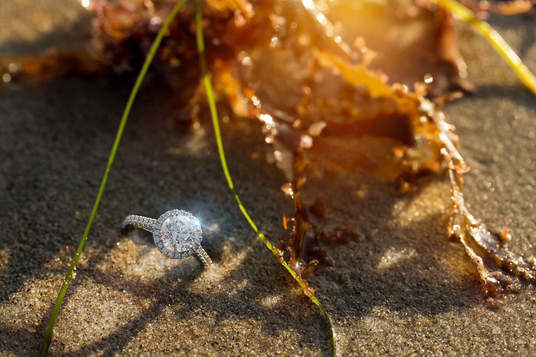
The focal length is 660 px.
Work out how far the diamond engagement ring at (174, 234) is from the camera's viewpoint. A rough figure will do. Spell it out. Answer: fourteen centimetres
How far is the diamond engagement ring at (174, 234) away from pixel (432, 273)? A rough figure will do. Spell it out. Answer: six centimetres
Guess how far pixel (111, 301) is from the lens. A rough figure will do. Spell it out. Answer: fourteen centimetres
